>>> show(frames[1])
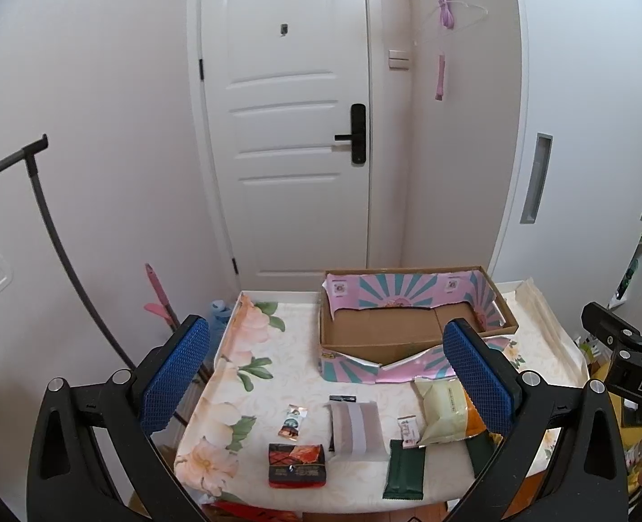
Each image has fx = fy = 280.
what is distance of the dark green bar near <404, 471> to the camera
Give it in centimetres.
Approximately 28.1 cm.

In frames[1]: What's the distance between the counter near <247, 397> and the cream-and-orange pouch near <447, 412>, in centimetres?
Approximately 30.5 cm.

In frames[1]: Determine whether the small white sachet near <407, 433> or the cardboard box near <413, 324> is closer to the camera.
The small white sachet.

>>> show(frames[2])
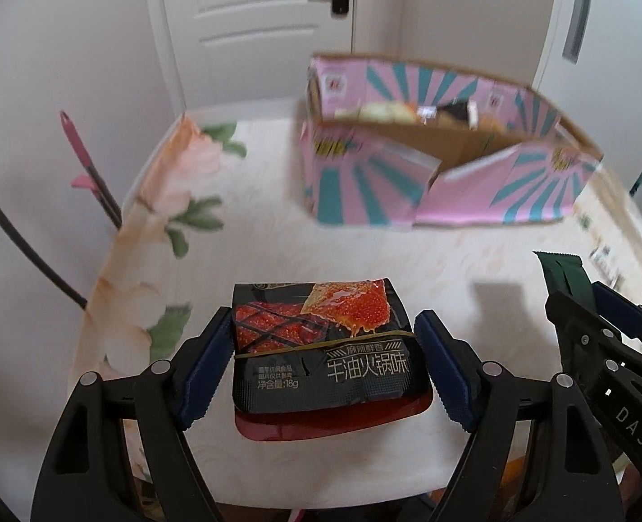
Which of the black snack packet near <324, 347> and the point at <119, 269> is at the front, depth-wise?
The black snack packet near <324, 347>.

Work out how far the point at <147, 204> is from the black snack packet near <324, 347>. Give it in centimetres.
Approximately 24.3 cm.

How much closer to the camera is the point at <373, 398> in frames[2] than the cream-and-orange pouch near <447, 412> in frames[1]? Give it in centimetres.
22.0 cm.

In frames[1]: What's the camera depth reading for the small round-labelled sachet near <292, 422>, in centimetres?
Approximately 36.7 cm.

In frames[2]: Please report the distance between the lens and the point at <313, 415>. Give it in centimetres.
Approximately 8.6 cm.

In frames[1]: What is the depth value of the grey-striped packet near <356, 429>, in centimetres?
Approximately 31.5 cm.

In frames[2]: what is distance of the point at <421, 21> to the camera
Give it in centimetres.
Approximately 59.8 cm.

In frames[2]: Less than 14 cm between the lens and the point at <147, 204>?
Nope.

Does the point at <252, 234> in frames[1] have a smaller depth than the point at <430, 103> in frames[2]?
Nope.

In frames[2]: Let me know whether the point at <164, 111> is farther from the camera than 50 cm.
Yep.

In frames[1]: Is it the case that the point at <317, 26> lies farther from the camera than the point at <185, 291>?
Nope.

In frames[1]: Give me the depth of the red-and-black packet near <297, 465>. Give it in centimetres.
Approximately 29.6 cm.

